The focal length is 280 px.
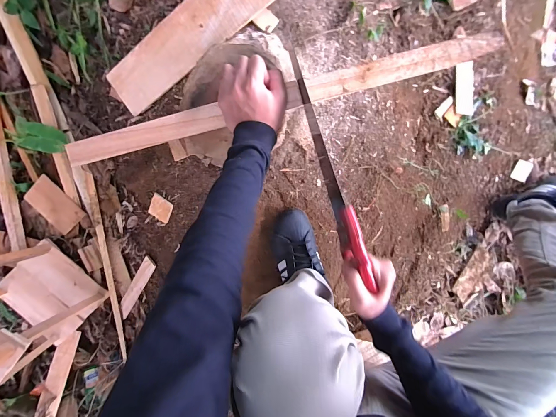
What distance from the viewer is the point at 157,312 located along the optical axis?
0.243 m

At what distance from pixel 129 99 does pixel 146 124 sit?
0.237 m

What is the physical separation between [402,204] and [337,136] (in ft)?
0.901

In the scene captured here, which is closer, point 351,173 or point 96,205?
point 351,173

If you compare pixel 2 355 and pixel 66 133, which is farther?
pixel 66 133

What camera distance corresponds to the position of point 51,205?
81.0 centimetres

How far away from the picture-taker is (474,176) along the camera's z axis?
0.827 m

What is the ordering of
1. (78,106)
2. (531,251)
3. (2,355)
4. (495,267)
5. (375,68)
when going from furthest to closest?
1. (495,267)
2. (78,106)
3. (531,251)
4. (2,355)
5. (375,68)

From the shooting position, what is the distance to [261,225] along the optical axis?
26.08 inches

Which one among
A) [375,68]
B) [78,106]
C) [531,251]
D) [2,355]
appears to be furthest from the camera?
[78,106]

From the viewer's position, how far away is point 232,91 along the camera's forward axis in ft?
1.314

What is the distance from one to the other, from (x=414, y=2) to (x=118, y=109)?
756 millimetres

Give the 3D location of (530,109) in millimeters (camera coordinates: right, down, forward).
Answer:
(759, -296, 848)

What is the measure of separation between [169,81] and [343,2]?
408mm

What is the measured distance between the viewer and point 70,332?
0.853 m

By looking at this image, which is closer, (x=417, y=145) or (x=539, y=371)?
(x=539, y=371)

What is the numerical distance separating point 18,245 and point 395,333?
1.024 m

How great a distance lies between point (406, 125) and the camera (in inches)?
27.51

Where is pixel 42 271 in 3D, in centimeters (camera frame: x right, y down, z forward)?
(-67.6, 17.9, 81.1)

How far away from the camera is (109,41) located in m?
0.636

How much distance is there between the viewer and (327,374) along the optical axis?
0.212 m

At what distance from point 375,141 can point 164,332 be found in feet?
1.956

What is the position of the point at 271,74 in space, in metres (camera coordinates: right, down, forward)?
(-0.010, -0.198, 0.418)
